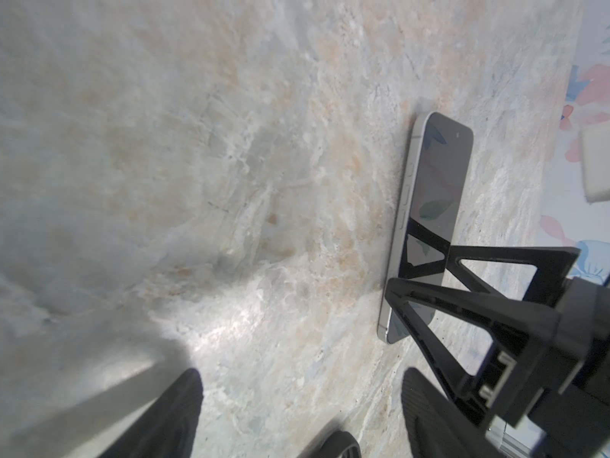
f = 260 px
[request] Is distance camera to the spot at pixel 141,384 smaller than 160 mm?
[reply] Yes.
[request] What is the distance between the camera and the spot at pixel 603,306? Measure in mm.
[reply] 117 mm from the camera.
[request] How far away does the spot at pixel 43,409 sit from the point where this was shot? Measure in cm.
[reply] It's about 7.3 cm away.
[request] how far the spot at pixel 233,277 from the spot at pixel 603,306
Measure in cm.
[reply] Around 16.5 cm.
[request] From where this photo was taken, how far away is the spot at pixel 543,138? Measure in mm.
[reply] 352 mm or so.
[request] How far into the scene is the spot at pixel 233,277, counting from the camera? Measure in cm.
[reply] Close to 10.3 cm.
